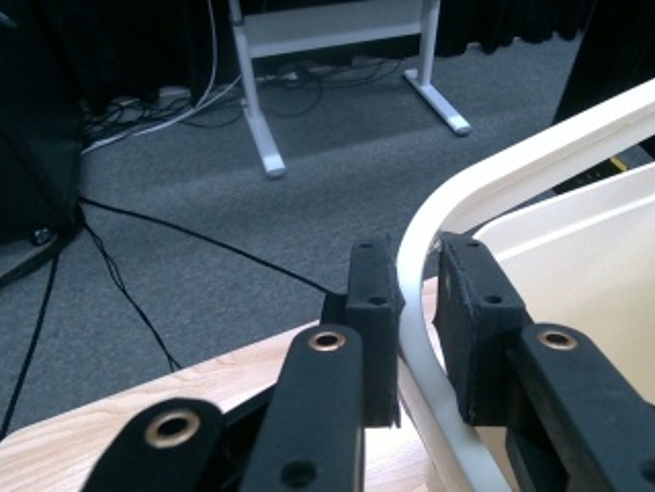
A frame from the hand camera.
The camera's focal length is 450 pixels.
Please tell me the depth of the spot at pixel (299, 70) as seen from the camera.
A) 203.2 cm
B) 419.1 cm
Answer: A
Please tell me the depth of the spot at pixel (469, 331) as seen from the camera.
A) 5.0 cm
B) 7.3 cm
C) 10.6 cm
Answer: B
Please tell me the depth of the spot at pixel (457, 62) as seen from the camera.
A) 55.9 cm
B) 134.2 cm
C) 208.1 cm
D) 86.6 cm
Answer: C
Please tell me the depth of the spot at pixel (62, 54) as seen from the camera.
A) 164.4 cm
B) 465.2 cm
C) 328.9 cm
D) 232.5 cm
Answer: A
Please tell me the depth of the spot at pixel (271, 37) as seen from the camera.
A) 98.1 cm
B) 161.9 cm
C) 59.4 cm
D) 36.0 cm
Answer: B
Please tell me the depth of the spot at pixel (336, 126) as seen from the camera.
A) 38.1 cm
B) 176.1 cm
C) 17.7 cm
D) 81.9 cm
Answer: B
